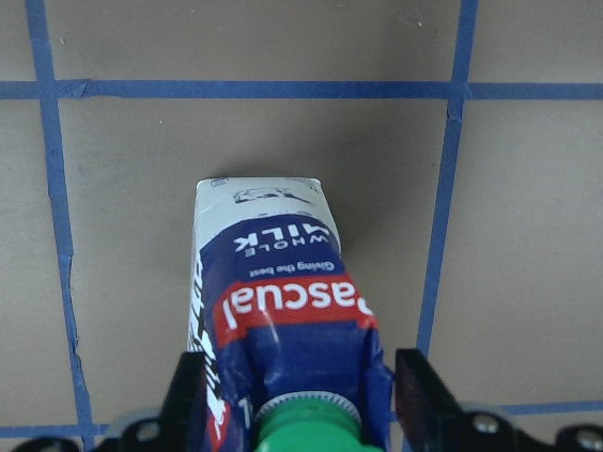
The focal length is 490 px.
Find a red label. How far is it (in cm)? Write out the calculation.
Location: (311, 299)
Opposite edges: (214, 316), (362, 298)
Size in pixels = √((362 − 214)² + (316 − 298)²) = 149 px
Real size ≈ 4.6 cm
Distance from the camera = focal length × real size ÷ size in pixels = 490 × 4.6 ÷ 149 = 15.1 cm
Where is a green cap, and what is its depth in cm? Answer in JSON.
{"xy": [302, 424], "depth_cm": 12.9}
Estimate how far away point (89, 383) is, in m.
0.34
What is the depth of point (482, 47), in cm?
28.9
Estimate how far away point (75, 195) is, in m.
0.30
